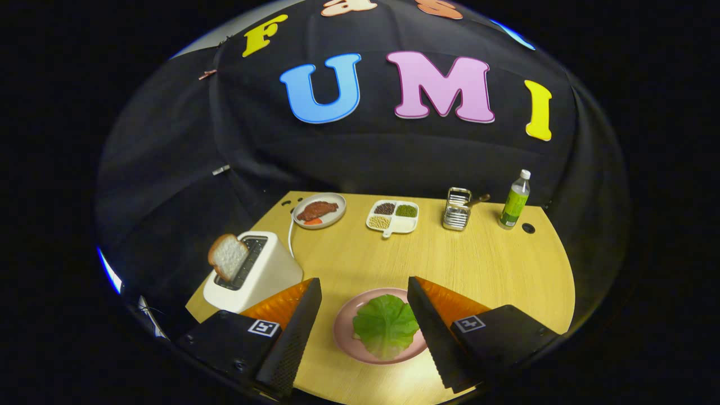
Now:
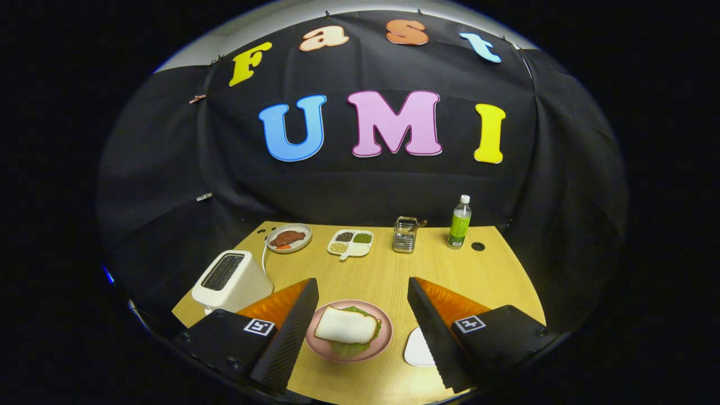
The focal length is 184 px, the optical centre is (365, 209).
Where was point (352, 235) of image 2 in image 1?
[393, 207]
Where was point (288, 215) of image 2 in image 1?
[317, 183]
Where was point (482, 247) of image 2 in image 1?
[532, 229]
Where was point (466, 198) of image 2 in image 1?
[526, 173]
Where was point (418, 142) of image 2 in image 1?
[469, 107]
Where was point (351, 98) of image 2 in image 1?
[391, 56]
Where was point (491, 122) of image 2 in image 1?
[540, 99]
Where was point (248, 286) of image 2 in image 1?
[271, 275]
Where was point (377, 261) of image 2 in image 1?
[425, 239]
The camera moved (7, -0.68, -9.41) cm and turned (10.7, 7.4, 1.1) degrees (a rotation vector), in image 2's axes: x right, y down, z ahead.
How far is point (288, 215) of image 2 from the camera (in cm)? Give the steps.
Match in image 1: (317, 183)
Lens distortion: small
Without the rotation = (317, 183) rotated by (-10.7, -7.4, -1.1) degrees = (291, 218)
Parallax in x = 291 − 288 = 3 px, too small to triangulate
Depth ≈ 88.9 cm
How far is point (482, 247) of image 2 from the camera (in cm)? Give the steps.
Match in image 1: (532, 229)
Lens distortion: too large to triangulate
Depth ≈ 56.7 cm
